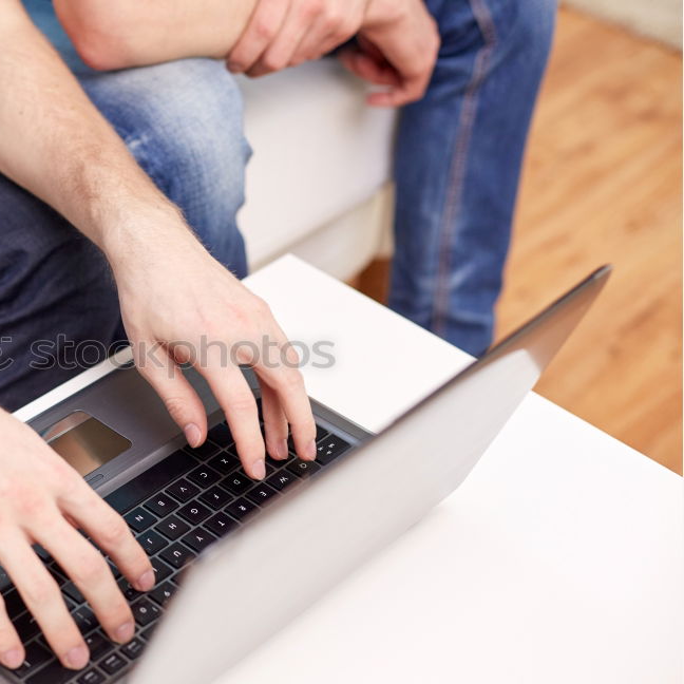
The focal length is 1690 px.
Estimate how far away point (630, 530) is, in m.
1.285
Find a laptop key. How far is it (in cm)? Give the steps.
Position in the image: (150, 481)
Edges: (110, 505), (191, 456)
Size in the image = √((191 - 110)² + (505 - 456)²) = 95 px
Physical size ≈ 7.0 cm
Distance = focal length · physical size / size in the image = 1690 · 7.0 / 95 = 124.5 cm
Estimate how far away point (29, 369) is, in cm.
160.0
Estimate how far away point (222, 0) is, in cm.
164.3
